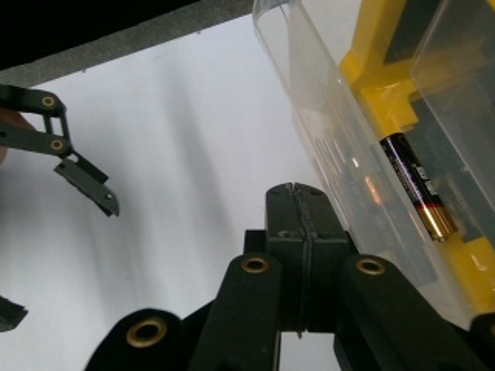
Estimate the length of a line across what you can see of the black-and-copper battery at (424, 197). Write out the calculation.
True size ≈ 5.4 cm
Endpoints: (390, 136), (446, 236)
Size in the image = sqrt((446 - 390)^2 + (236 - 136)^2) = 115 px
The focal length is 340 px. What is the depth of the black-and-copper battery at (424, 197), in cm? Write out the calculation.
Distance from the camera = focal length * true size / size in the image = 340 * 5.4 / 115 = 16.0 cm
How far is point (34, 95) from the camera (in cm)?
17.1
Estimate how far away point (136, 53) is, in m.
0.346
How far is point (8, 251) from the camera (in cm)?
28.8
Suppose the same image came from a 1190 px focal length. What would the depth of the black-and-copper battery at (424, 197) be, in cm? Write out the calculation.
Distance from the camera = focal length * true size / size in the image = 1190 * 5.4 / 115 = 55.9 cm
